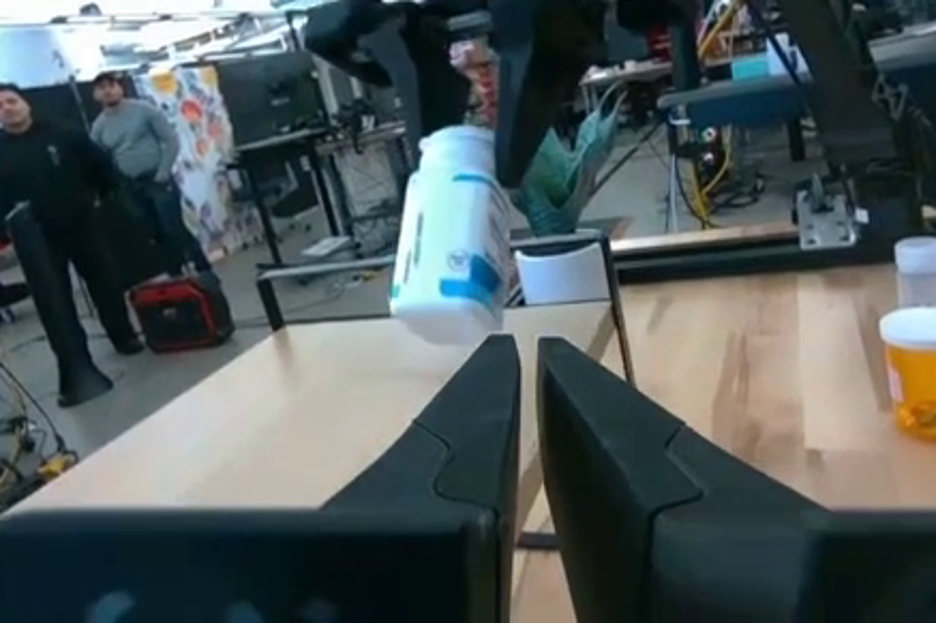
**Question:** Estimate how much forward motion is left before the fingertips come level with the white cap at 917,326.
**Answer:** 8.6 inches

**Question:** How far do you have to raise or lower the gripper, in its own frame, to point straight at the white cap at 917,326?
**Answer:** down by 4.0 inches

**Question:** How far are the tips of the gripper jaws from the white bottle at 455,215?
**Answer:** 5.7 inches

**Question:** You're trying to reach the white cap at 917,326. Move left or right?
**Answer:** right

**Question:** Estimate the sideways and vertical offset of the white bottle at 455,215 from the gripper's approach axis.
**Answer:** left by 0.6 inches / down by 0.8 inches

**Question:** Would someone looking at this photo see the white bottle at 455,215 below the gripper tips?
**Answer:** no

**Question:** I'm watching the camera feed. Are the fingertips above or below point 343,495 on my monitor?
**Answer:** above

